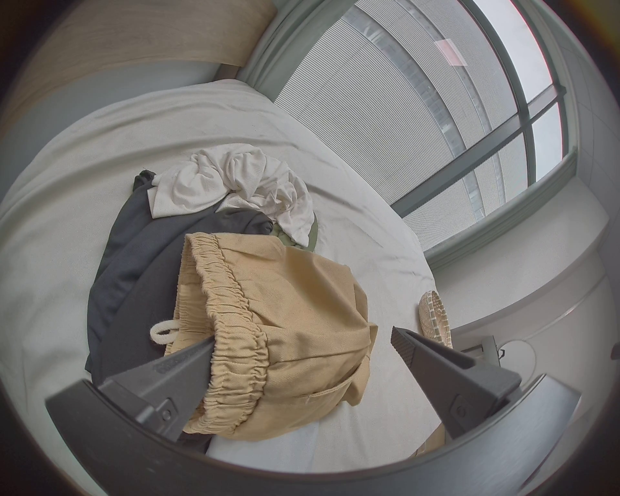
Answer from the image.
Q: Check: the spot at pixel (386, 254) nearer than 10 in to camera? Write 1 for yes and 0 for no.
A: 0
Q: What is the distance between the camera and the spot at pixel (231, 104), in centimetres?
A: around 44.8 cm
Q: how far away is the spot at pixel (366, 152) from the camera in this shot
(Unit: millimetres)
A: around 1104 mm
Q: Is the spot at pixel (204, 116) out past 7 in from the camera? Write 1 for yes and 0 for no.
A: 1
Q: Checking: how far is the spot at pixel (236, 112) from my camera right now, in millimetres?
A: around 443 mm
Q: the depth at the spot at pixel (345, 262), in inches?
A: around 17.0 in
